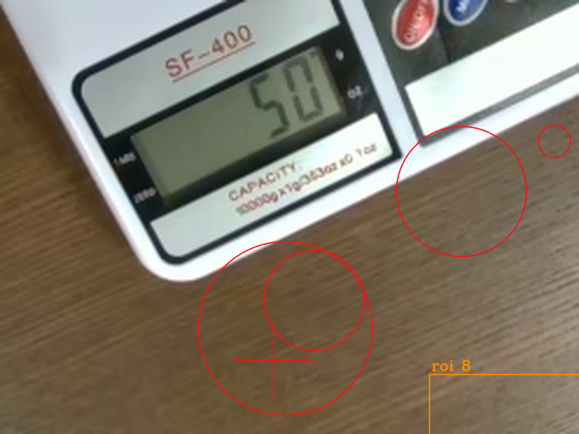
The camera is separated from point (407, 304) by 0.225 meters.
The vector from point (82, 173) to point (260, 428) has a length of 0.091 meters.
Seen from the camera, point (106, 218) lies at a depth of 0.207 meters.
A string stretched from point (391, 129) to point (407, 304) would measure 0.056 meters.
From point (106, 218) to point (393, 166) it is 0.079 meters.
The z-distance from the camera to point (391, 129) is 0.197 meters.
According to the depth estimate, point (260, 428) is 0.227 meters from the camera.
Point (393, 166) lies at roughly 0.200 meters from the camera.
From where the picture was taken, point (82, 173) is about 0.204 meters away.
